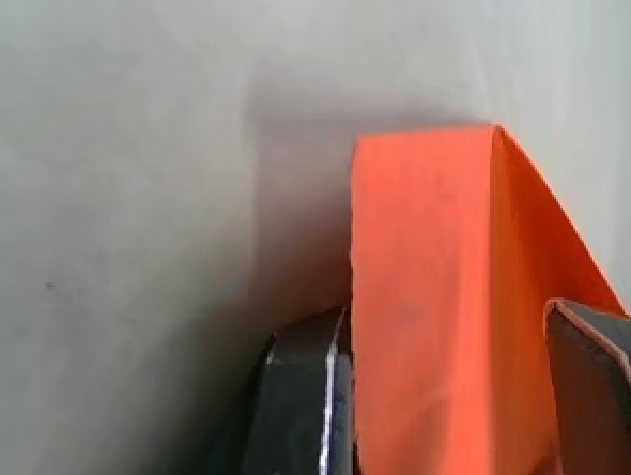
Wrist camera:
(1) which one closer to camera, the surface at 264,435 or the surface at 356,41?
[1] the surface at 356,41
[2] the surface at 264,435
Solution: 2
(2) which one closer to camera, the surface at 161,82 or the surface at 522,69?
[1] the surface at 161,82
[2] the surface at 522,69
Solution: 1
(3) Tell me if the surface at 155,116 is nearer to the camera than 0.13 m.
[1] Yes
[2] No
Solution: 1
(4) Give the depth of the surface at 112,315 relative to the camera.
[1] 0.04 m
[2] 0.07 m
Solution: 2
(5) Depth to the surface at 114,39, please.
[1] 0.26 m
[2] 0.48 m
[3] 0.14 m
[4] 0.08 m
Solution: 4
